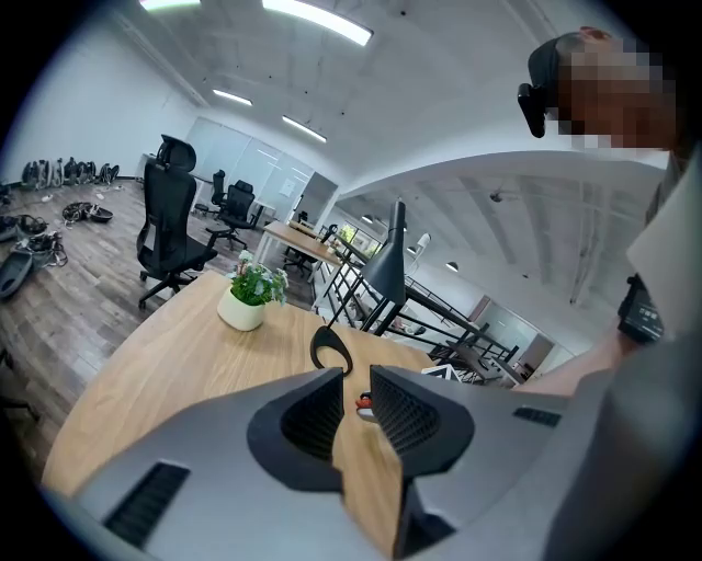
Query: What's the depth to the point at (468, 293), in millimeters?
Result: Close to 5508 mm.
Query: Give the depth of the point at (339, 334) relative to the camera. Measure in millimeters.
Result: Around 644 mm.
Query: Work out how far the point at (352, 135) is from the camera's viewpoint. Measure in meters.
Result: It's 3.606 m away.
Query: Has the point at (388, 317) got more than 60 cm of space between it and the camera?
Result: yes
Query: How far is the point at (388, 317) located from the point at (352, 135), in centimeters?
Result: The distance is about 481.3 cm.
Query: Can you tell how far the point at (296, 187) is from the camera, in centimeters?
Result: Depth: 437.2 cm.
